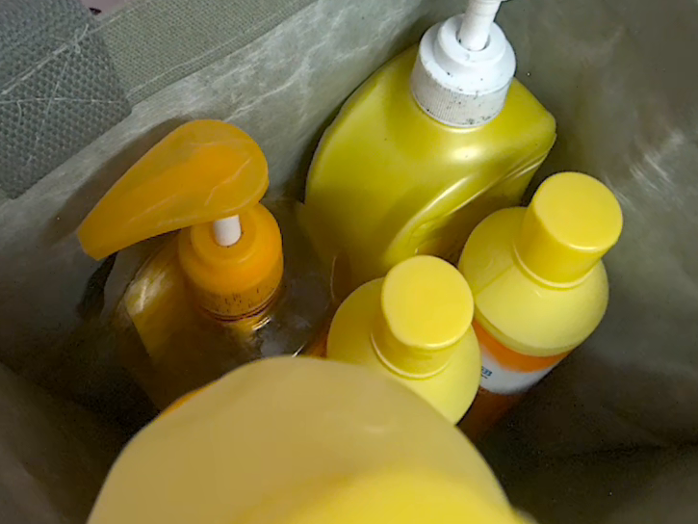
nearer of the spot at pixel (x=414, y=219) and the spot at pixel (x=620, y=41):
The spot at pixel (x=620, y=41)
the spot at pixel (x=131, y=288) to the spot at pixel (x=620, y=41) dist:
18.6 cm
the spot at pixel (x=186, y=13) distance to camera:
17.3 cm
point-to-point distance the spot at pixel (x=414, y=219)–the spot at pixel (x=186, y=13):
11.7 cm
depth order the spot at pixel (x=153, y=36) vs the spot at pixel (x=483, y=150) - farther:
The spot at pixel (x=483, y=150)
